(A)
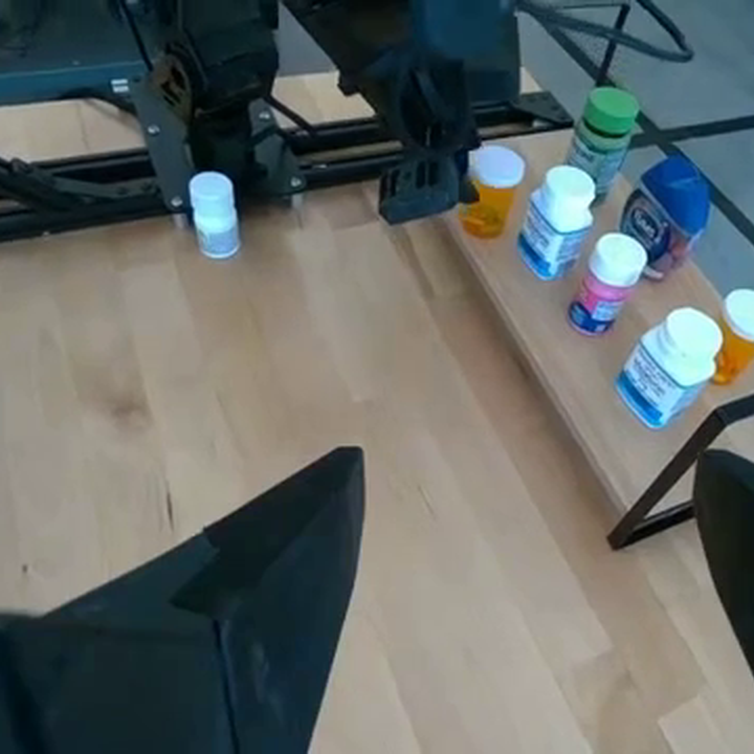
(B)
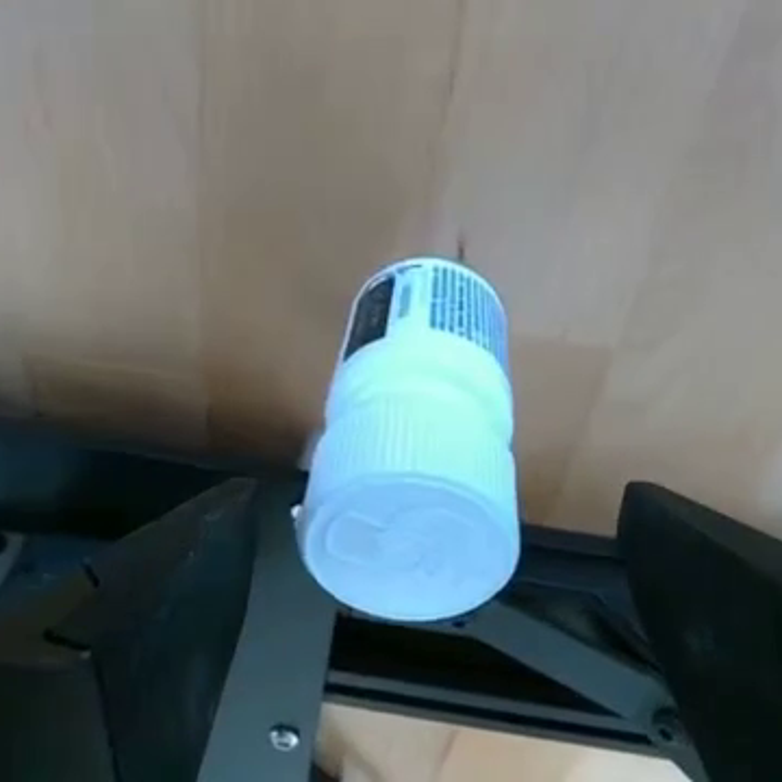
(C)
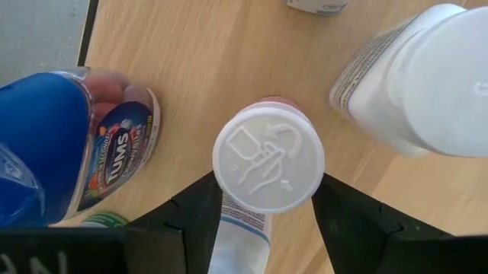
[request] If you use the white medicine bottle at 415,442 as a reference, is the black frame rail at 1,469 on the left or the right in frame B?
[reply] Left
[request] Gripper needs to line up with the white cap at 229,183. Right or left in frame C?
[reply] Left
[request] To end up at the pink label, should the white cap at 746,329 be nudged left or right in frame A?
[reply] Left
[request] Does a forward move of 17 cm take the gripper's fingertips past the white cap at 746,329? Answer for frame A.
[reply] No
